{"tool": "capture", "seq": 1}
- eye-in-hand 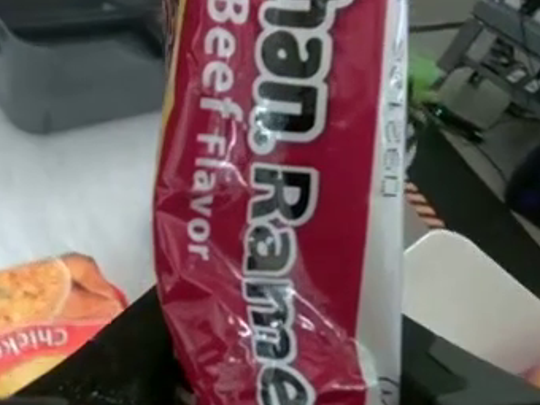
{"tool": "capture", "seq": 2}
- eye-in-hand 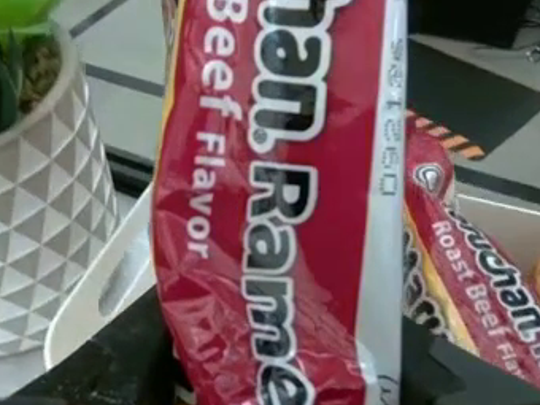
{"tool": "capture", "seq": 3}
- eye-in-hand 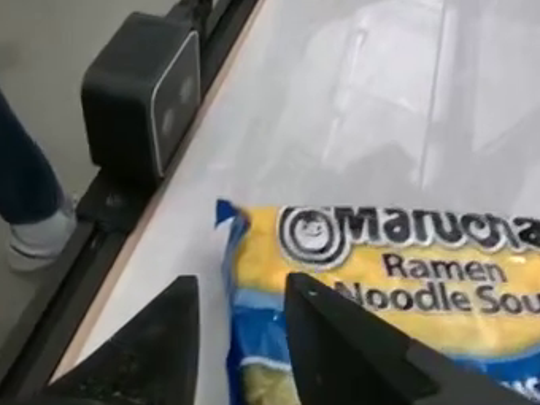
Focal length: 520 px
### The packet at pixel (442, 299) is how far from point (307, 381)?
About 6.9 centimetres.

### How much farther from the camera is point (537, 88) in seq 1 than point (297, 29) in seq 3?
223.1 centimetres.

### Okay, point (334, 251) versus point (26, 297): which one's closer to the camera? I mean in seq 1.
Point (334, 251).

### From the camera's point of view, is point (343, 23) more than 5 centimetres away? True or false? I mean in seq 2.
True.

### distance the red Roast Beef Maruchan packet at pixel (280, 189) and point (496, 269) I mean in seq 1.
About 30.8 centimetres.

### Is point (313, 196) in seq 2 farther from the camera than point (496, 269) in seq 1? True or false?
False.

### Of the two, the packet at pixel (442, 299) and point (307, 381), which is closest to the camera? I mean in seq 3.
Point (307, 381).

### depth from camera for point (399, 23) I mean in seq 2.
About 7.1 centimetres.

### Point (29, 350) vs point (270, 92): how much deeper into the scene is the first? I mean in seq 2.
About 17.8 centimetres.

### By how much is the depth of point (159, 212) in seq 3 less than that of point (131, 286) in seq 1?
13.0 centimetres.

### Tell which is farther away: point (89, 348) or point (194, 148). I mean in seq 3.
Point (194, 148).

